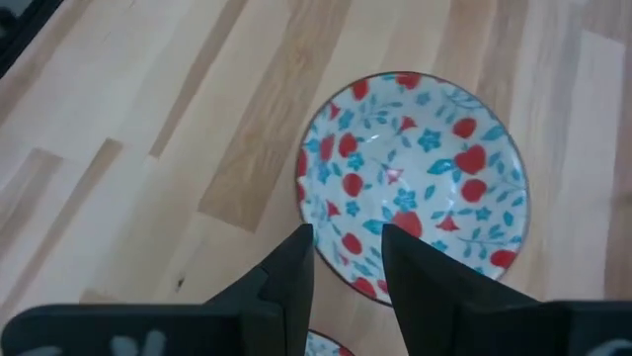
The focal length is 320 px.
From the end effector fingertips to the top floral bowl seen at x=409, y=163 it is 11.2 cm.
